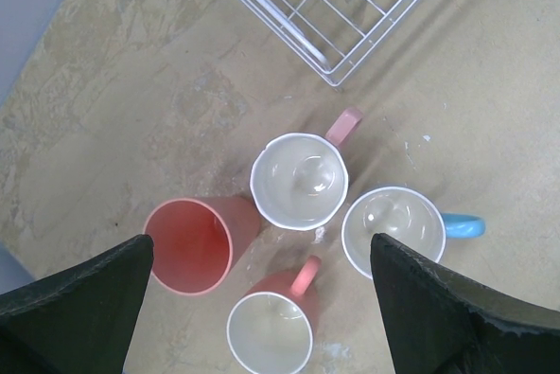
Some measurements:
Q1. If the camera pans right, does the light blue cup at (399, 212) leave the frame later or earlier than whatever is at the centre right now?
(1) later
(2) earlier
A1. 1

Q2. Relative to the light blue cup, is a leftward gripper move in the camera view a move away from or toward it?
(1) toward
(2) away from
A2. 2

